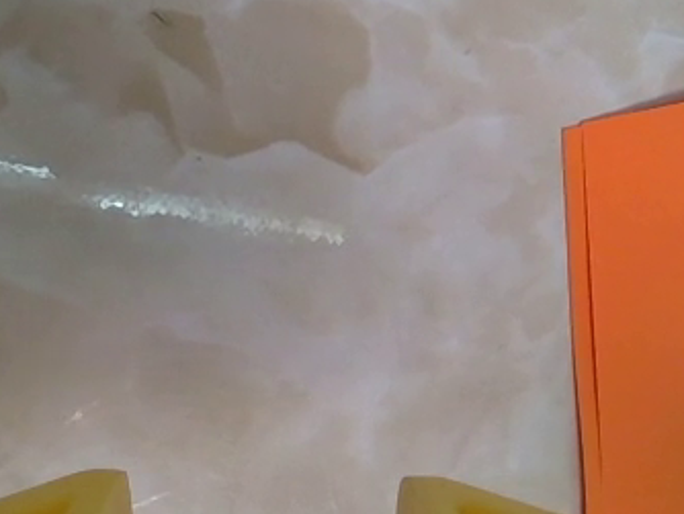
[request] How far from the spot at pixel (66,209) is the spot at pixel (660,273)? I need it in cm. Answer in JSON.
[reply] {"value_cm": 13.7}
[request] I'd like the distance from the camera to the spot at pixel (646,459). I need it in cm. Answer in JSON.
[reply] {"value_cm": 19.9}
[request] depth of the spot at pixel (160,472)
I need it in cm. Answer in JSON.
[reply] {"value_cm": 12.8}
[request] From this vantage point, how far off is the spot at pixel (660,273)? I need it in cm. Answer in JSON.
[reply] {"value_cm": 19.1}
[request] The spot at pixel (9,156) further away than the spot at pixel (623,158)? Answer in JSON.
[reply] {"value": false}
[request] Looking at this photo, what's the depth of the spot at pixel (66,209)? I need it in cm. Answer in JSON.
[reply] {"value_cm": 11.2}
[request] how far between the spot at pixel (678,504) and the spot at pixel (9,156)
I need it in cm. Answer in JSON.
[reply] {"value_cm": 18.0}
